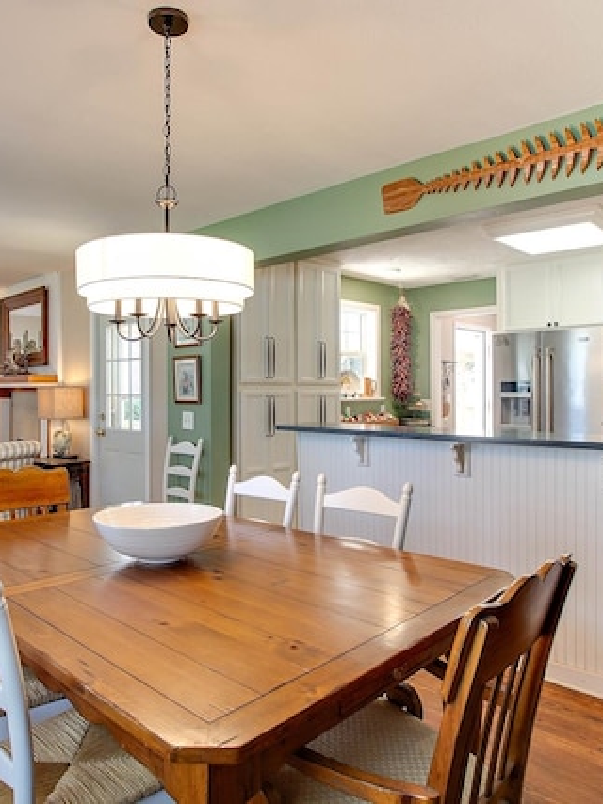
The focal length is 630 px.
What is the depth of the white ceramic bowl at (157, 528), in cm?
186.0
